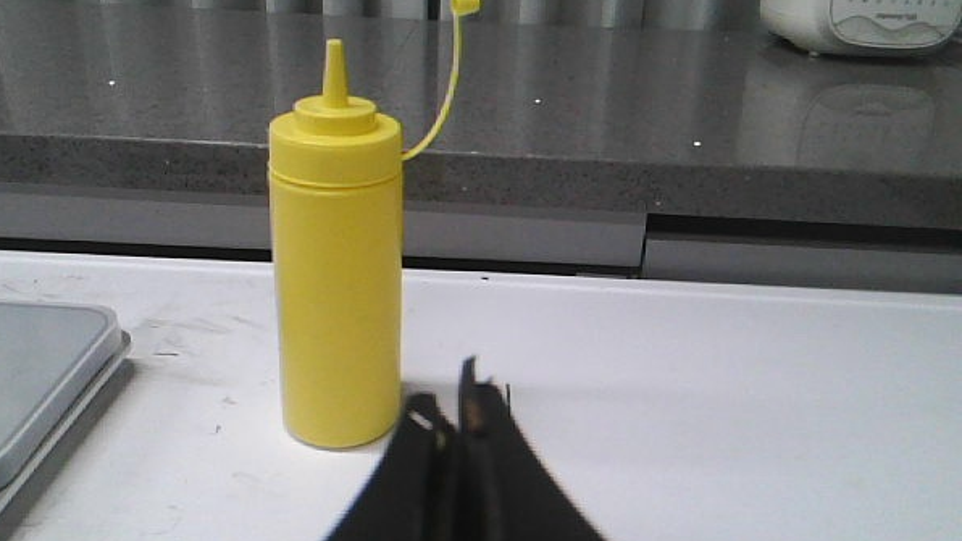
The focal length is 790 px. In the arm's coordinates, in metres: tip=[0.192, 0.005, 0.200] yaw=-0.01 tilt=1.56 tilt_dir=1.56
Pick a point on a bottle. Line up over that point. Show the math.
Bottle: at (336, 285)
Spot straight below the gripper: below the picture
Gap right in the picture: about -0.054 m
Gap up in the picture: about 0.237 m
Picture right, in the arm's axes = (cos(yaw), sin(yaw)) = (cos(-0.01), sin(-0.01)) = (1.000, -0.010)
Picture up, in the arm's axes = (-sin(yaw), cos(yaw)) = (0.010, 1.000)
Move = gap right * picture right + gap up * picture up = -0.054 * (1.000, -0.010) + 0.237 * (0.010, 1.000) = (-0.052, 0.238) m
Target = tip + move = (0.192, 0.005) + (-0.052, 0.238) = (0.140, 0.243) m
Length of the move = sqrt((-0.052)^2 + 0.238^2) = 0.244 m
Lined up already (within 0.02 m)? 0.244 >= 0.02, so no
